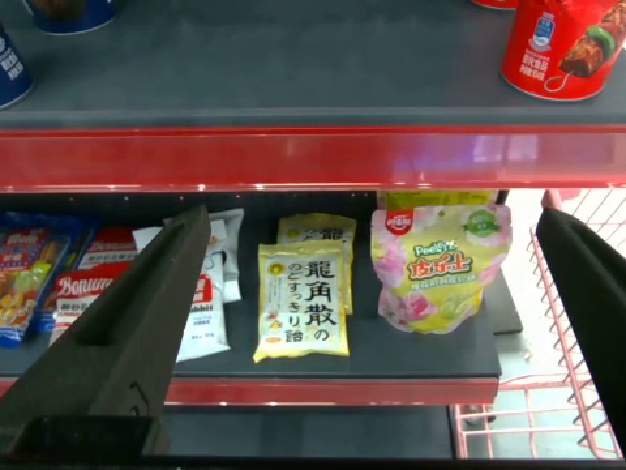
Looking through the camera, the surface at (485,342) is about 65.6 cm away.
From the look of it, the surface at (155,81) is 30.1 cm from the camera.
Looking through the camera, the surface at (290,157) is about 27.0 cm away.
Seen from the camera, the surface at (249,374) lies at a depth of 61.8 cm.
